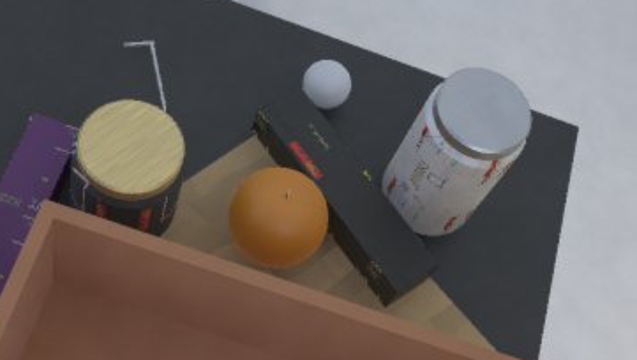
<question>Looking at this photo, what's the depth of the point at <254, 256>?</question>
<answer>about 0.842 m</answer>
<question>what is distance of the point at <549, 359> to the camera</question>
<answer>about 1.909 m</answer>
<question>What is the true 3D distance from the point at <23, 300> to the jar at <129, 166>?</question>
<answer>about 0.122 m</answer>
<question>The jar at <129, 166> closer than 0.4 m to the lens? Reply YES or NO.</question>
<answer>NO</answer>
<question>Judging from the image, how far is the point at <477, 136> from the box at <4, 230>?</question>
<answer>about 0.360 m</answer>
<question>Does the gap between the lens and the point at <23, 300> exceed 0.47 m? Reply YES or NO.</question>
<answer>YES</answer>
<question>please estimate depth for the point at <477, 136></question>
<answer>about 0.800 m</answer>
